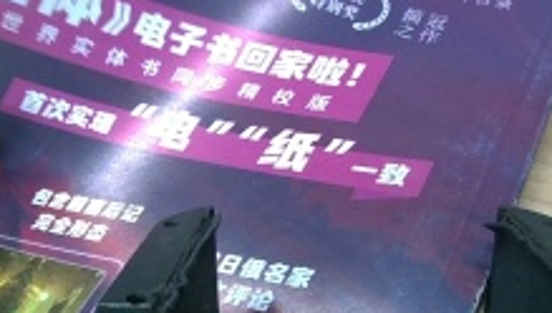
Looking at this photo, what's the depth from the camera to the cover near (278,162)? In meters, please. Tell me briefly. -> Somewhere near 0.135 meters.
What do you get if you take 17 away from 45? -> Twenty-eight.
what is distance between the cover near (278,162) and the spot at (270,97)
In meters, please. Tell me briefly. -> roughly 0.023 meters
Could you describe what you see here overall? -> A glossy, dark purple printed surface with white Chinese text, some of it on bright magenta banners, fills most of the view. Two dark gripper fingers reach in from the bottom, and light reflects off the shiny surface. A bit of a lighter surface shows at the right edge.
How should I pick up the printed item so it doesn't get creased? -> Gently, keeping it flat and supported.
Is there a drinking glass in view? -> No, I don't see a drinking glass.
